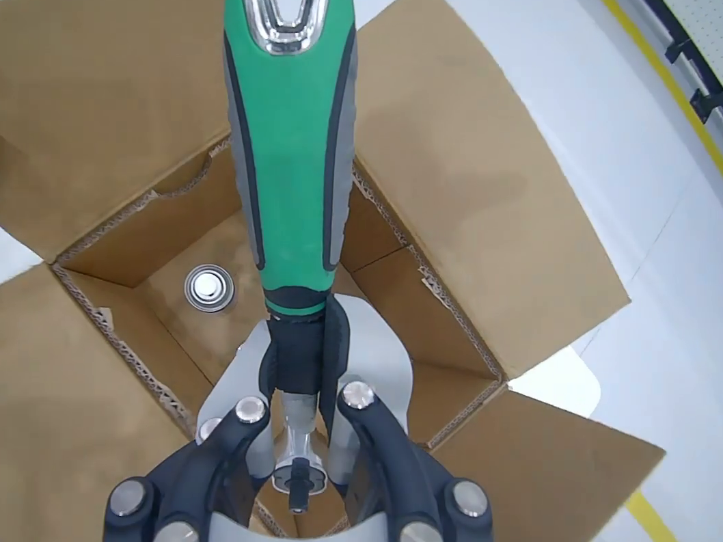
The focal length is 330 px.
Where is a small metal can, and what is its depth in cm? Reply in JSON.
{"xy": [208, 287], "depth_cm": 29.2}
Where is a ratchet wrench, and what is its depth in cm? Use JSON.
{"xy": [290, 150], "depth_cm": 7.2}
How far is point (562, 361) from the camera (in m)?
0.471
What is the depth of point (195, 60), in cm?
19.7
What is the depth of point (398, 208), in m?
0.265
